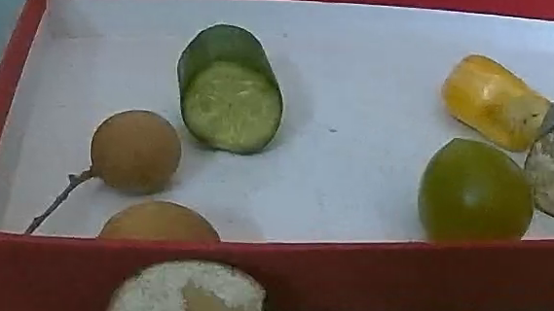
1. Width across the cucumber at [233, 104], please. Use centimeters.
Around 3.2 centimeters across.
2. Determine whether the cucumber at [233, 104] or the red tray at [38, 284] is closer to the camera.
The red tray.
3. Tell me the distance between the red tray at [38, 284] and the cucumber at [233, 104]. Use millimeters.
~97 millimeters
